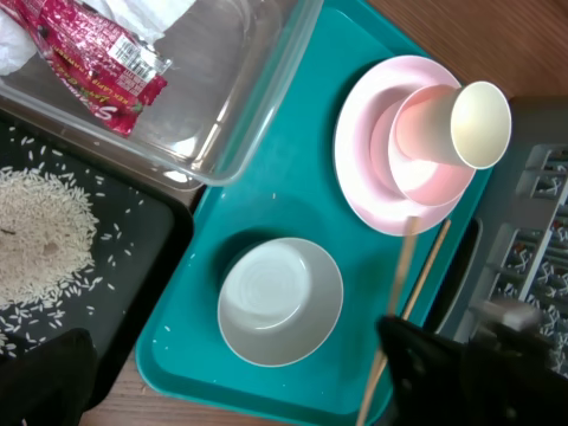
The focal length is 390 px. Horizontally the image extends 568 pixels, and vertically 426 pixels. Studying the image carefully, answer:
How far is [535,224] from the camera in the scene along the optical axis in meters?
0.408

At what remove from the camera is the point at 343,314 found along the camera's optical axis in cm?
42.7

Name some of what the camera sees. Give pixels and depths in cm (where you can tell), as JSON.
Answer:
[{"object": "teal serving tray", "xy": [255, 225], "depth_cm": 37.1}, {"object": "black tray", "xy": [156, 231], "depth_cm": 33.6}, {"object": "shiny red film wrapper", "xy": [95, 59]}, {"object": "plate", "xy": [356, 178], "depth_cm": 39.3}, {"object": "tub", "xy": [255, 71], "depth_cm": 34.1}, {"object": "grey-green bowl", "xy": [279, 301], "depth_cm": 39.1}]

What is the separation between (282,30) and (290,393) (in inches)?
14.44

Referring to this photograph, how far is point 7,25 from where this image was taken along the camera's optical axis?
0.249 metres

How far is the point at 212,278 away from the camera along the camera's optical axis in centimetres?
36.2

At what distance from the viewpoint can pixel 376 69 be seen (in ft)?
1.238

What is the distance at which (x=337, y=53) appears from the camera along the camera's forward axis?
379mm

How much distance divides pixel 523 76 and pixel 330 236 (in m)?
0.340

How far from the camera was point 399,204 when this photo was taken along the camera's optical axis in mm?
423

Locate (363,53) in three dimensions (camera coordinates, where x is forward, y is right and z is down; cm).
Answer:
(39.1, 8.1, -16.2)

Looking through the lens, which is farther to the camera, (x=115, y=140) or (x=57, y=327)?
(x=57, y=327)

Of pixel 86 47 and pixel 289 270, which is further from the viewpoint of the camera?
pixel 289 270

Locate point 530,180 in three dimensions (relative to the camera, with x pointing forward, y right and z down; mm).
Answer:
(429, 276, -36)

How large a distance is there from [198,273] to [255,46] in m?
0.212

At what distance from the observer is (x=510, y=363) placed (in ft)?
0.255

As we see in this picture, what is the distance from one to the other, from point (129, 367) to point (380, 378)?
0.287 meters

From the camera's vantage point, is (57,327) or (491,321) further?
(57,327)
